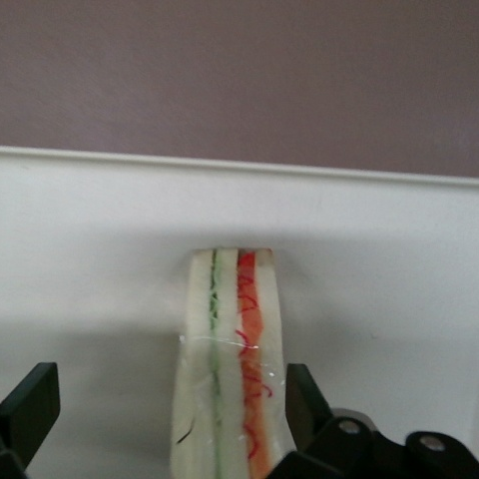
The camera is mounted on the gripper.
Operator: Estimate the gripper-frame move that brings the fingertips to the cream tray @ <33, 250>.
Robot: Left 91 millimeters, up 36 millimeters, forward 78 millimeters.
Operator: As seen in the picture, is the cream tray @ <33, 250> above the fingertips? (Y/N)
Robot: Y.
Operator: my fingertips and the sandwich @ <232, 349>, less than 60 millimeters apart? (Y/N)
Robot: Y.
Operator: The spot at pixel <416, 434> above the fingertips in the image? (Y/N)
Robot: N.
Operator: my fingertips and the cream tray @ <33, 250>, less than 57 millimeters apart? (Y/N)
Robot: N.
